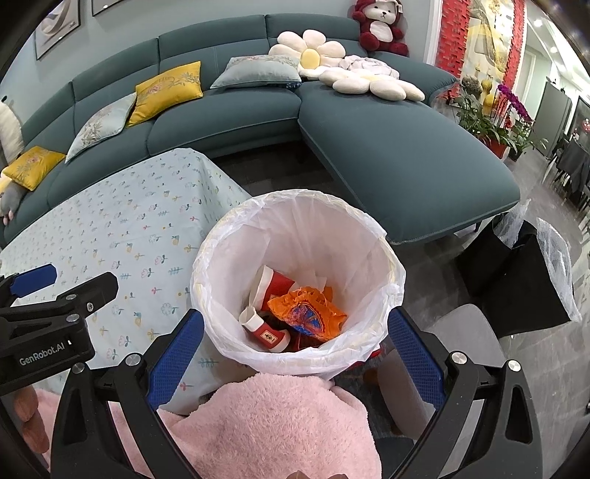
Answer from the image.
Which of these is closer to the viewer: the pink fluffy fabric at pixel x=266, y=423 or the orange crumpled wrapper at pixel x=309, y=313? the pink fluffy fabric
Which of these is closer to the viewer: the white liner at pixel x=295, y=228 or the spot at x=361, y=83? the white liner at pixel x=295, y=228
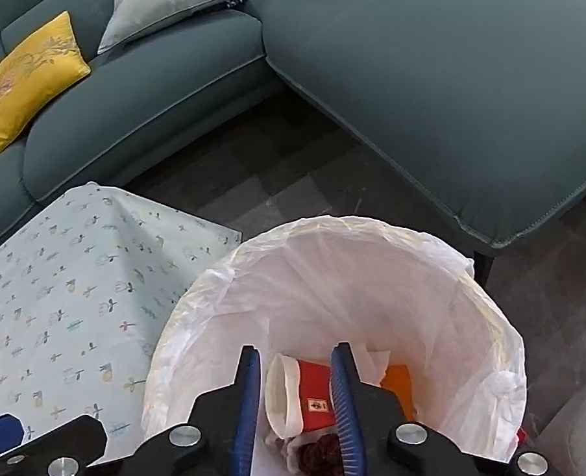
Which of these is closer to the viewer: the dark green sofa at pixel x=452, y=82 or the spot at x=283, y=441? the spot at x=283, y=441
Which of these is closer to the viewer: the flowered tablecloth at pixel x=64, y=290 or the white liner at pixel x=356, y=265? the white liner
